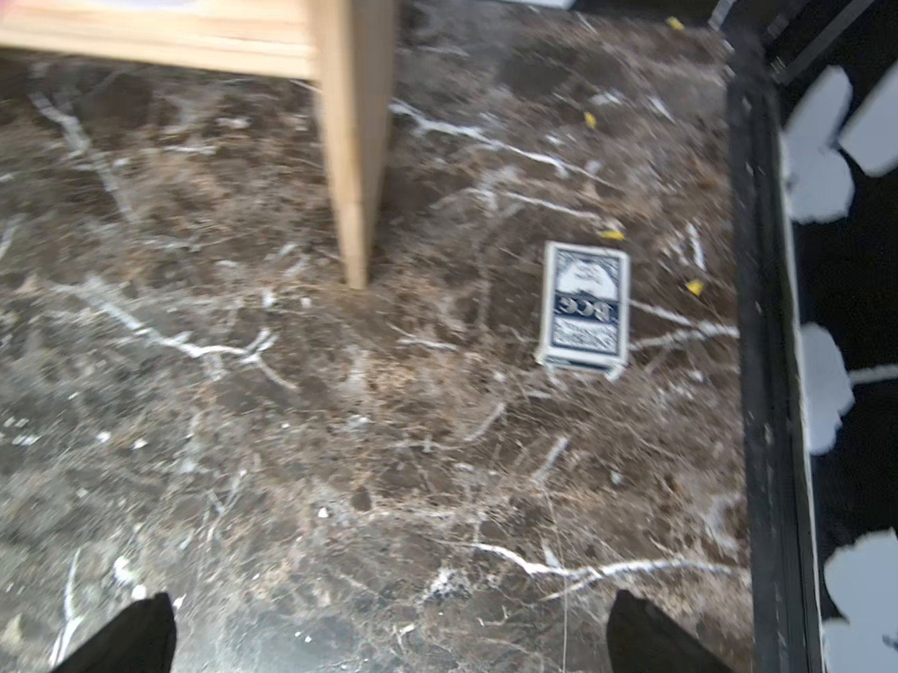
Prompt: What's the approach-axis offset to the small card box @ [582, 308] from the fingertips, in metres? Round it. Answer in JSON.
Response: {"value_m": 0.28}

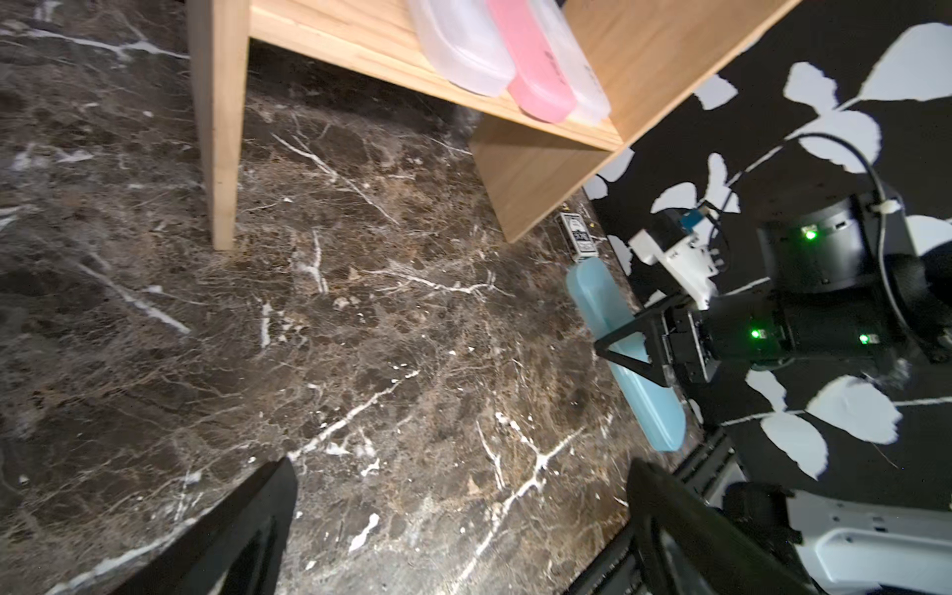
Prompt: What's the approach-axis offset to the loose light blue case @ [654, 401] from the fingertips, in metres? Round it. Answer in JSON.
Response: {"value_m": 0.20}

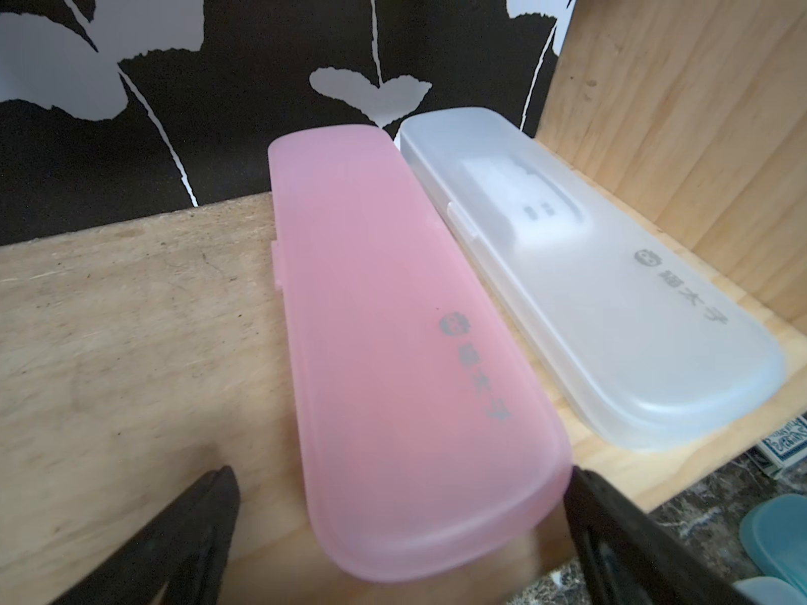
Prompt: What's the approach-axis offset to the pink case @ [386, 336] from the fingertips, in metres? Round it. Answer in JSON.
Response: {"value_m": 0.03}

